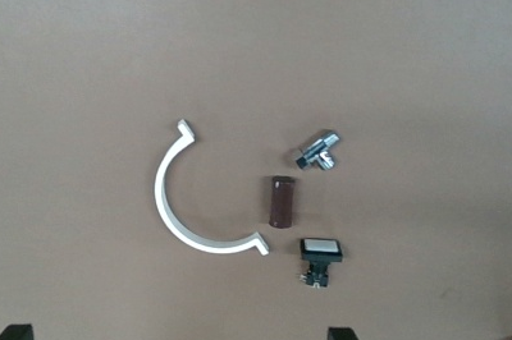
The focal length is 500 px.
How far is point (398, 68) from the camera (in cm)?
58.6
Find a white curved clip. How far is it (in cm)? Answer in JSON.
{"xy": [170, 219], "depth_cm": 63.5}
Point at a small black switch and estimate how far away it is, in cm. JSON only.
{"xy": [319, 256], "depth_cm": 61.9}
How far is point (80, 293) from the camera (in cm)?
69.3
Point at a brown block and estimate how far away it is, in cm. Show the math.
Position in the image: (280, 202)
Endpoints: (280, 228), (283, 177)
Apparent size = sqrt((283 - 280)^2 + (228 - 177)^2) = 51 px
Actual size ≈ 6.5 cm
Depth = focal length * actual size / apparent size = 500 * 6.5 / 51 = 63.7 cm
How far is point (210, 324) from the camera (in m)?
0.689
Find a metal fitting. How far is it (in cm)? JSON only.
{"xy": [319, 150], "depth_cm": 59.9}
